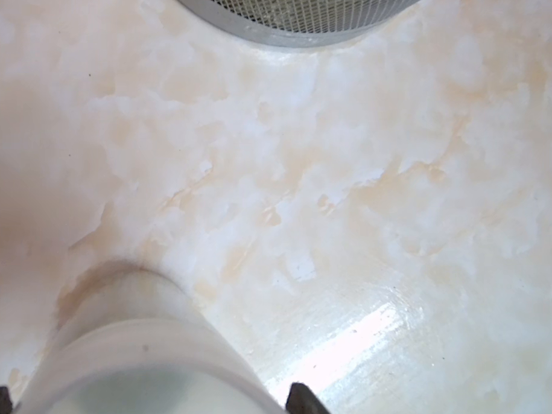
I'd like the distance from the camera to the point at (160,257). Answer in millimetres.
around 186 mm

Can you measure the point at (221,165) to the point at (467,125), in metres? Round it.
around 0.14 m

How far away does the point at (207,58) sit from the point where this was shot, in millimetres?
around 199 mm

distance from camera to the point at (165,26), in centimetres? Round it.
around 19 cm

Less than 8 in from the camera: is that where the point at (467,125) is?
no

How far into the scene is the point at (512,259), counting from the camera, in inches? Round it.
around 10 in

